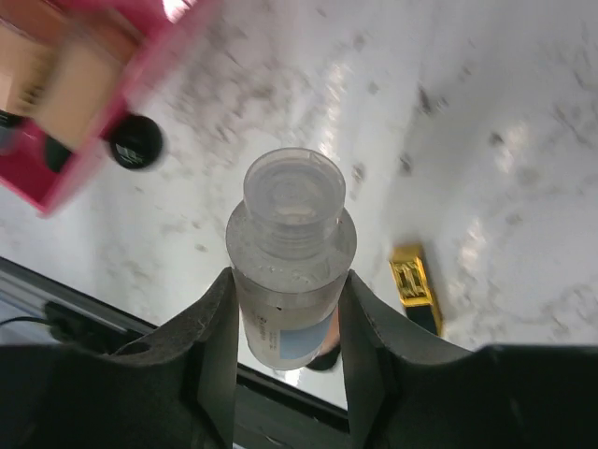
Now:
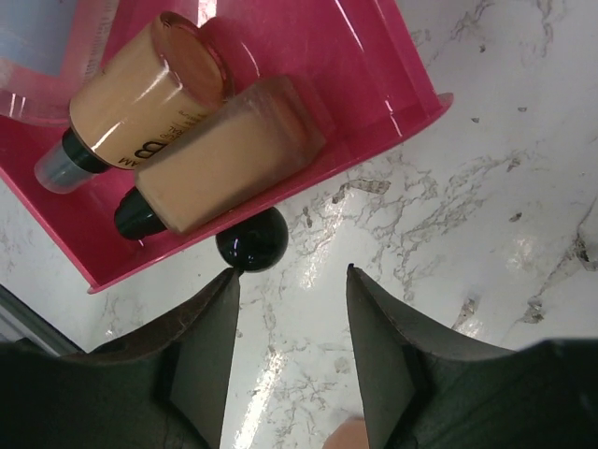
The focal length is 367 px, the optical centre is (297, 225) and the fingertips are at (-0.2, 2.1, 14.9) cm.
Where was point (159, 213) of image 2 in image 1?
[56, 140]
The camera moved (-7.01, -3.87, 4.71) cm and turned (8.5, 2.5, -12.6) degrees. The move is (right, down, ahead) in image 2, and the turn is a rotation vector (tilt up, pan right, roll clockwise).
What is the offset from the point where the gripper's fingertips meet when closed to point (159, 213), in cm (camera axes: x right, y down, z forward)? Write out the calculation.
Match in image 1: (56, 140)
Lens distortion: small
Without the rotation = (56, 140) rotated by (-8.5, -2.5, 12.6) degrees = (60, 142)
Disparity in x = 60 − 159 = -99 px
Pixels from centre = 60 − 297 = -237 px
Depth = (focal length × move right − pixels from centre × move ahead) / disparity = (367 × (-7.01) − (-237) × 4.71) / (-99) = (-2572.67 − (-1116.27)) / (-99) = -1456.4 / (-99) = 14.7 cm
Right of the camera = (x − centre x) × depth / focal length = (159 − 297) × 14.7 / 367 = -5.5 cm
Down from the camera = (y − centre y) × depth / focal length = (213 − 225) × 14.7 / 367 = -0.5 cm
From the fingertips = (right, down, depth) − fingertips = (-5.5, -0.5, 14.7) − (-0.2, 2.1, 14.9) = (-5.3, -2.6, -0.2) cm
Between the fingers? no
